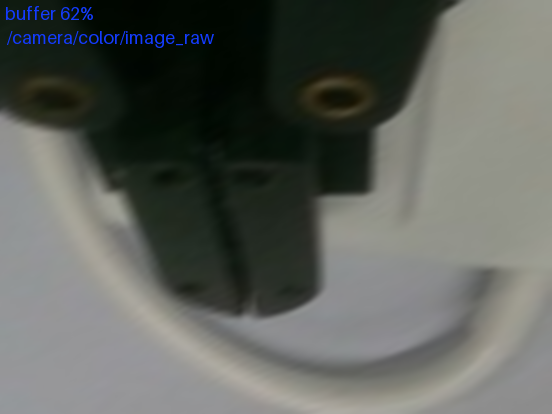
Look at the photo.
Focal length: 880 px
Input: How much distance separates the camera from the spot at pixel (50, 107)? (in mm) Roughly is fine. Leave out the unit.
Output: 76
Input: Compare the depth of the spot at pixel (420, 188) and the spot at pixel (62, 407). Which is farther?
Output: spot at pixel (62, 407)
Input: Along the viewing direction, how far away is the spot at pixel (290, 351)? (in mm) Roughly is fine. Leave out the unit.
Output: 157
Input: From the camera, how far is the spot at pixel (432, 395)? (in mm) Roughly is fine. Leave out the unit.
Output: 148
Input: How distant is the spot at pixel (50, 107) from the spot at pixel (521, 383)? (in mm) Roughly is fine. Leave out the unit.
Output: 110
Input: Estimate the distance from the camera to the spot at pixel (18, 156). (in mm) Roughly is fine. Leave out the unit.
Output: 148
